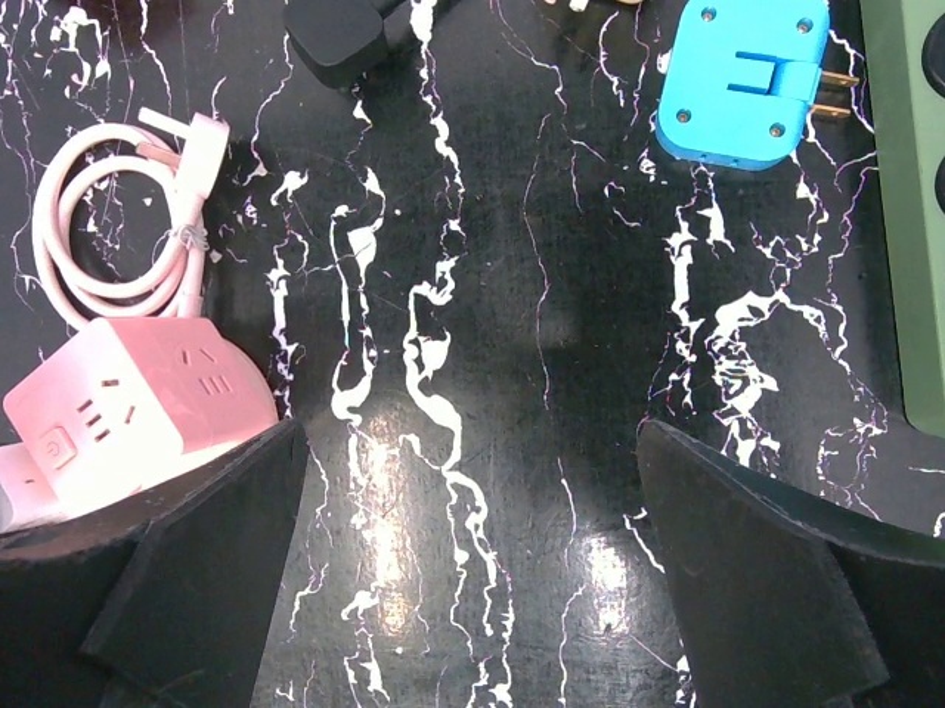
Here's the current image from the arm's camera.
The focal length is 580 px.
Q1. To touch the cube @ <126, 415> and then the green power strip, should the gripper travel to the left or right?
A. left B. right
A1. B

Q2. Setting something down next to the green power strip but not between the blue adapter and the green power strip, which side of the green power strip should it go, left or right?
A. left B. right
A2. B

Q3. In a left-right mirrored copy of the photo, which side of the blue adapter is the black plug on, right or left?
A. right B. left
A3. A

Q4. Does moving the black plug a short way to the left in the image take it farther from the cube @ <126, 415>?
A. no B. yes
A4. A

